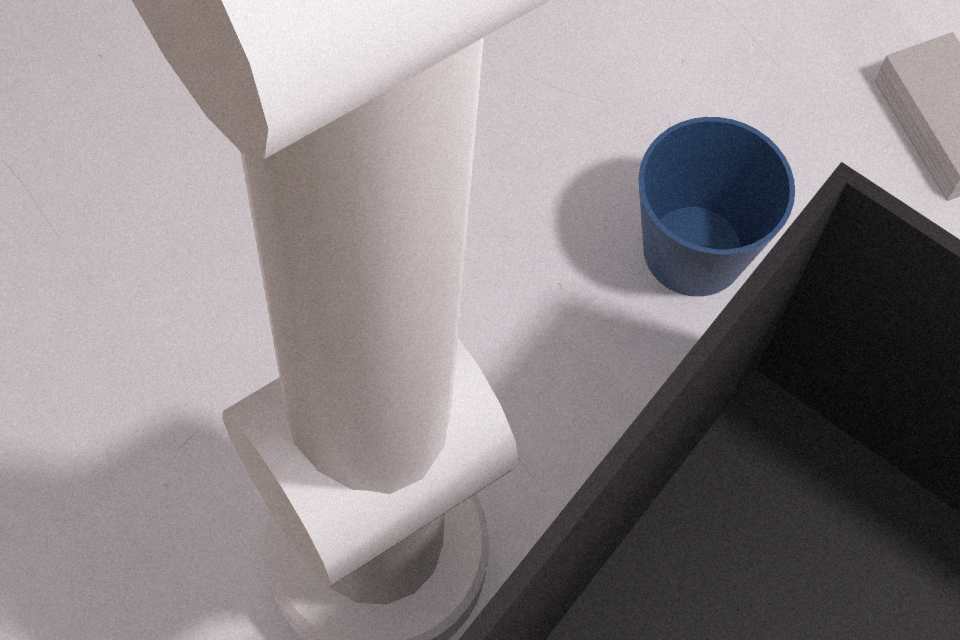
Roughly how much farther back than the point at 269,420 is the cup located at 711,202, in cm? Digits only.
29.2
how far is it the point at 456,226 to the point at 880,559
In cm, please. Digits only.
48.4
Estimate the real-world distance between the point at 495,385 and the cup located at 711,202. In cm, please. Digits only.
17.2
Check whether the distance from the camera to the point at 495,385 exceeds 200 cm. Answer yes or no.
No
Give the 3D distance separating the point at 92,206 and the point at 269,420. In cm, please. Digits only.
33.8
